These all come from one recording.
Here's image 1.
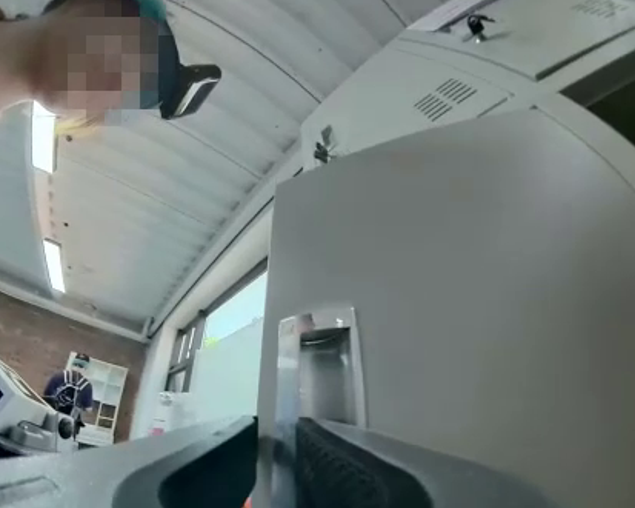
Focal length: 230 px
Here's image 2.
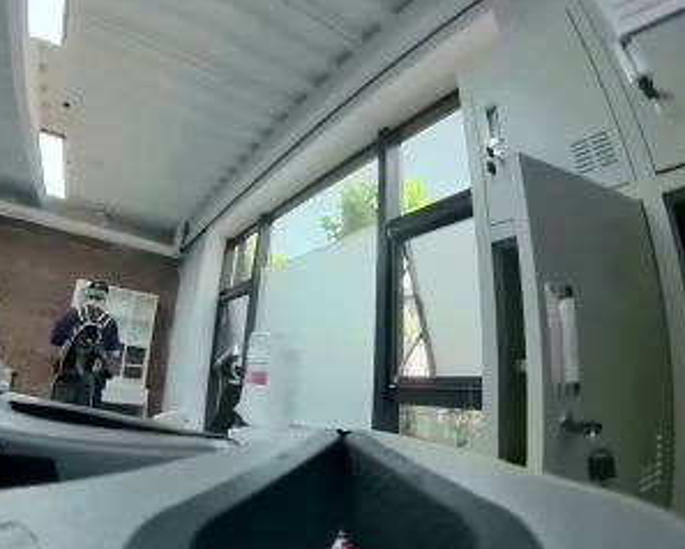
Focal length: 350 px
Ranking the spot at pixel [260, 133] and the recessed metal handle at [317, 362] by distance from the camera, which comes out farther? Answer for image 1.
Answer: My answer is the spot at pixel [260, 133].
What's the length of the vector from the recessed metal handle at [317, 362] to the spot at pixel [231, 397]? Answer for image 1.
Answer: Estimated: 1.99 m.
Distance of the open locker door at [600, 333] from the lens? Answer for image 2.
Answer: That's 0.32 m.
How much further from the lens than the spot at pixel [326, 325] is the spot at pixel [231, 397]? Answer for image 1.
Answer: By about 1.48 m.
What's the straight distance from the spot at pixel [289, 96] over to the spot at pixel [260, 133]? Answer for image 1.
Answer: Somewhere around 0.34 m.
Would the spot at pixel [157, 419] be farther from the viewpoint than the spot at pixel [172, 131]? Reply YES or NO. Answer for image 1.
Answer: NO
